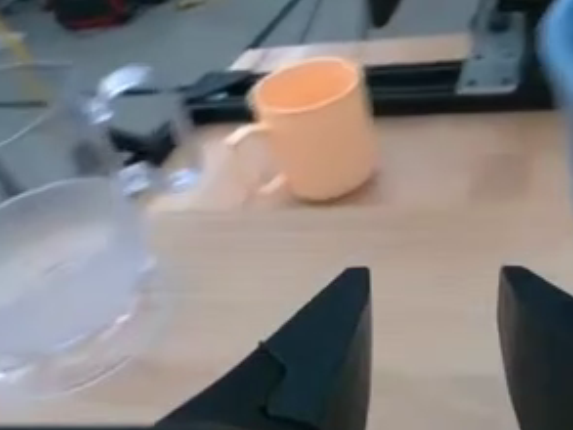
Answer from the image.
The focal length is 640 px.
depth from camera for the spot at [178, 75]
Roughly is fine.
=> 304 centimetres, roughly.
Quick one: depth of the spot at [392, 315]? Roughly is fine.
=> 20 centimetres, roughly.
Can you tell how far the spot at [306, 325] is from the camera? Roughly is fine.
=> Depth: 8 centimetres.
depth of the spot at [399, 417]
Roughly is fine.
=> Approximately 17 centimetres.
